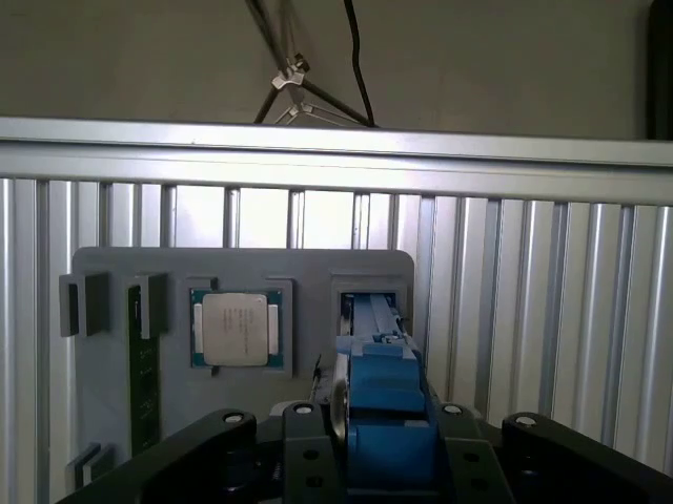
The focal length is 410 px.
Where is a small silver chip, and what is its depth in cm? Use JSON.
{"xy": [235, 328], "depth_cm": 23.3}
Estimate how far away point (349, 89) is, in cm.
104.2
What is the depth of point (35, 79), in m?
1.060
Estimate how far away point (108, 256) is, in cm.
24.7
